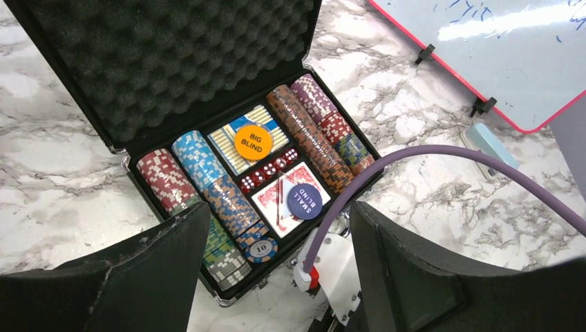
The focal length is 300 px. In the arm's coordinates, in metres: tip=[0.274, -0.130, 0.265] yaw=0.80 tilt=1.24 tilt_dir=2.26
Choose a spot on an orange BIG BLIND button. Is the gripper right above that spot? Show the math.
Orange BIG BLIND button: pixel (253, 140)
Where the gripper would land: (230, 247)
Gap right in the picture ≈ 0.020 m
Gap up in the picture ≈ 0.136 m
Picture right, in the arm's axes = (cos(yaw), sin(yaw)) = (cos(0.80), sin(0.80)) = (0.697, 0.717)
Picture up, in the arm's axes = (-sin(yaw), cos(yaw)) = (-0.717, 0.697)
Move = gap right × picture right + gap up × picture up = 0.020 × (0.697, 0.717) + 0.136 × (-0.717, 0.697) = (-0.084, 0.109) m
Target = tip + move = (0.274, -0.130) + (-0.084, 0.109) = (0.190, -0.021) m
Length of the move = √((-0.084)² + 0.109²) = 0.138 m
Lined up (within 0.02 m)? 0.138 ≥ 0.02, so no
